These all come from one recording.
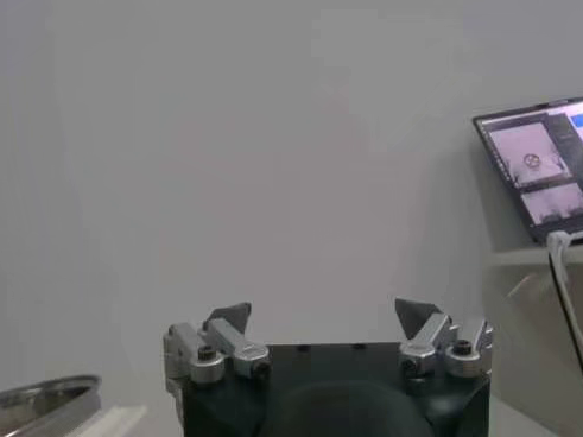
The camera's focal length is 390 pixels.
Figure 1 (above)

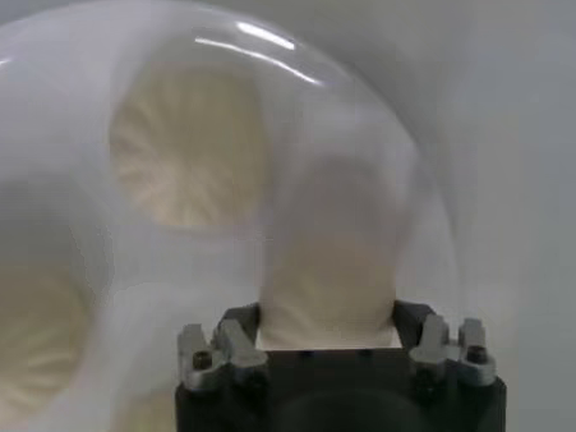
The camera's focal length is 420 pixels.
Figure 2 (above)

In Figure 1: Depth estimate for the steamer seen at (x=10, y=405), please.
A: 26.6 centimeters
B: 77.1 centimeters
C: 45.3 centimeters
C
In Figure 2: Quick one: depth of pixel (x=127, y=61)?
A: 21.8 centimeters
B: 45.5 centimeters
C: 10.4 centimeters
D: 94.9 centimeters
A
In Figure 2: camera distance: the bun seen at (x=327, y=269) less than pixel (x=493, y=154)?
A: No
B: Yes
B
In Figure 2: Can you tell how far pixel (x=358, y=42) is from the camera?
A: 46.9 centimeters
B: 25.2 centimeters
B
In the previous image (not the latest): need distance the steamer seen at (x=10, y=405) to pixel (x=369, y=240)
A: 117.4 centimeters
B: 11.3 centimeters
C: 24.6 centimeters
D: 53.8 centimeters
D
